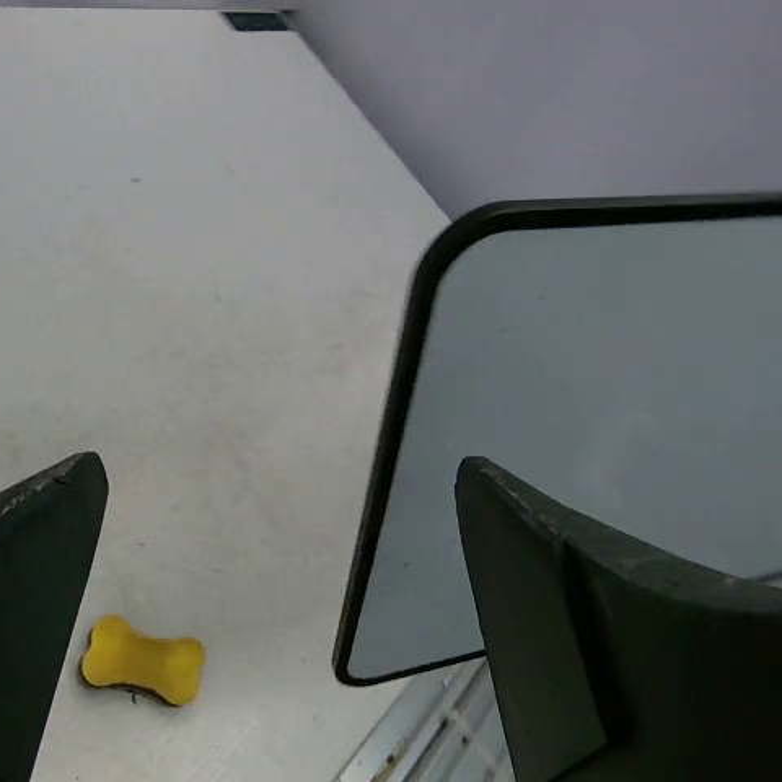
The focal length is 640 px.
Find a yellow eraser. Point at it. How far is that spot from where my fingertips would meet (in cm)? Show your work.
Where the fingertips would meet: pixel (277, 469), depth ~ 14.9 cm
Yellow eraser: pixel (129, 660), depth ~ 37.4 cm
Forward = object depth - fingertip depth = 37.4 - 14.9 = 22.5 cm
Right of the fingertips ~ -9.5 cm
Down from the fingertips ~ 13.8 cm
Total distance = sqrt(forward**2 + right**2 + down**2) = sqrt(22.5**2 + (-9.5)**2 + 13.8**2) = 28.1 cm
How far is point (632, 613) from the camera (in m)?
0.070
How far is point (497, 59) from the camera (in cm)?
75.5
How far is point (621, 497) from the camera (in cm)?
22.9
